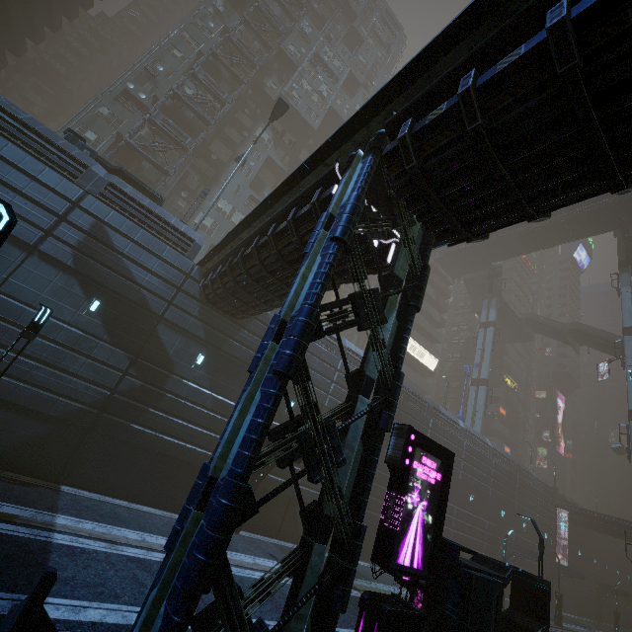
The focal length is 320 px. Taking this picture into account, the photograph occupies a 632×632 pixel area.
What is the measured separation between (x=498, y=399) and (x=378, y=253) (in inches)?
2362

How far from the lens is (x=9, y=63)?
169 feet

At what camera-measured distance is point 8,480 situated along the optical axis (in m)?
11.8

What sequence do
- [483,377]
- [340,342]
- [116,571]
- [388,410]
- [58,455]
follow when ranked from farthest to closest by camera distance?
[483,377] → [58,455] → [116,571] → [340,342] → [388,410]

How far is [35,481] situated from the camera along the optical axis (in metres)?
12.7

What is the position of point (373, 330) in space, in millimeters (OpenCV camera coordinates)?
(1226, 304, 6707)

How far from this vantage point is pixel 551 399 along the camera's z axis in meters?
75.1

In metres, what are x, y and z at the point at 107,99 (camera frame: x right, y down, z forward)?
(-19.76, -20.50, 29.89)

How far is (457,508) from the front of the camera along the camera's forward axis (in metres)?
29.4

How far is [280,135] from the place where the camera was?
4200cm

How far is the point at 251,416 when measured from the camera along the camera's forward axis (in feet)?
16.8

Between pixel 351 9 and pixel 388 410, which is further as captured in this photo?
pixel 351 9

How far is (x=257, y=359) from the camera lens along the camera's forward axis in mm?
6121

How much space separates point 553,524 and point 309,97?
63875mm

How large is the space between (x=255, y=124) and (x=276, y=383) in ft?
142

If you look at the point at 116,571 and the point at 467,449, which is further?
the point at 467,449

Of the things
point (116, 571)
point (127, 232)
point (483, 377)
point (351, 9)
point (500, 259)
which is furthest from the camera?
point (351, 9)

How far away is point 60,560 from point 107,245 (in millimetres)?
13014

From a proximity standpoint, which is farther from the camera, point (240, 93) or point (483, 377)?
point (483, 377)

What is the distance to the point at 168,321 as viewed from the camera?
1694 centimetres

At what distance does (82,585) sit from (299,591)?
5.78 m

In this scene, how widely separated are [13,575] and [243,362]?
12800mm

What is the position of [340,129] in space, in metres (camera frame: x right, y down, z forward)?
(0.64, -4.96, 8.41)
